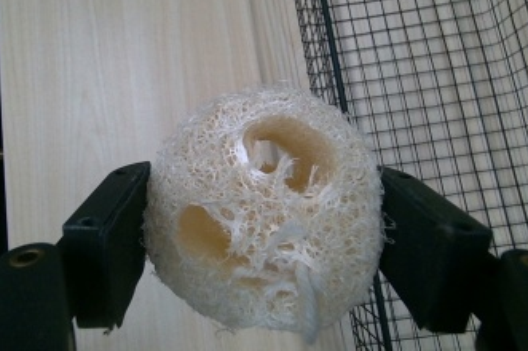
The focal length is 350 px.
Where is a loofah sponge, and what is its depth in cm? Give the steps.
Pixel: (264, 232)
Edges: (247, 325), (286, 89)
Size in the image = sqrt((286 - 247)^2 + (325 - 89)^2) = 239 px
Actual size: about 5.2 cm
Distance = focal length * actual size / size in the image = 350 * 5.2 / 239 = 7.6 cm
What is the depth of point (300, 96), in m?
0.079
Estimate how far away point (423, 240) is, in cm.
7.0
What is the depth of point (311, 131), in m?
0.074
